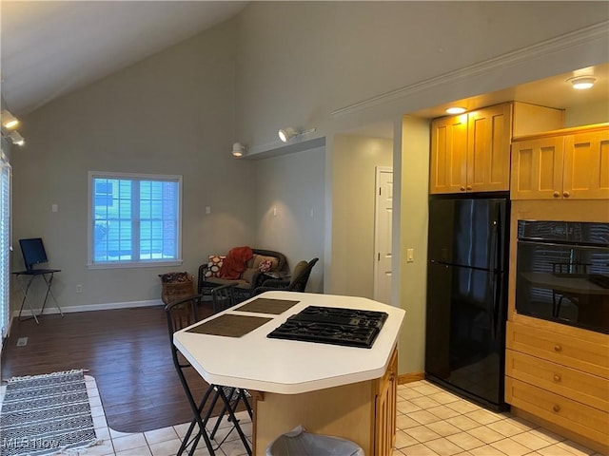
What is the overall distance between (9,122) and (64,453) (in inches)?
108

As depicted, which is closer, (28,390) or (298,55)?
(28,390)

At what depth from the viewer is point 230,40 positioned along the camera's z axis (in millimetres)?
7602

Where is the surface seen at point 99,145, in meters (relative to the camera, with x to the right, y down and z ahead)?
(-3.05, -1.22, 6.77)

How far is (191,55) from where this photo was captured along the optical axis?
7.36 meters

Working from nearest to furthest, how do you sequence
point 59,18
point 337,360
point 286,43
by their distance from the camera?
point 337,360, point 59,18, point 286,43

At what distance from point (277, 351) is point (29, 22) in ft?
8.28

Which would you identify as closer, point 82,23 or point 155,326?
point 82,23

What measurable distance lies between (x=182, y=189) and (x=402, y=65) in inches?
181

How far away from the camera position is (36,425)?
3.08m

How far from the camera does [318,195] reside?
591 centimetres

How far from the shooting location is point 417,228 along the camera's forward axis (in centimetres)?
397

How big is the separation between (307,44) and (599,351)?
13.9 feet

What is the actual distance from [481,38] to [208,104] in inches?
207

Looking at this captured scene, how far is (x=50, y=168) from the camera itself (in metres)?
6.45

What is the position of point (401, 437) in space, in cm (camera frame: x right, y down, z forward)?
(64, 139, 301)

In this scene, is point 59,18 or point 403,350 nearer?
point 59,18

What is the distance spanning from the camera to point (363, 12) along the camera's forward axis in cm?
427

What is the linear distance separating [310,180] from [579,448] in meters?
4.15

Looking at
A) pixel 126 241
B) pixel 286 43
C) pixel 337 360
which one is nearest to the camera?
pixel 337 360

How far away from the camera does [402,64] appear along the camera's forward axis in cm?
385

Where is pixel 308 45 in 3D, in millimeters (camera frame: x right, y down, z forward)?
(50, -2139, 5309)

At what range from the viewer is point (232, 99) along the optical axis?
302 inches
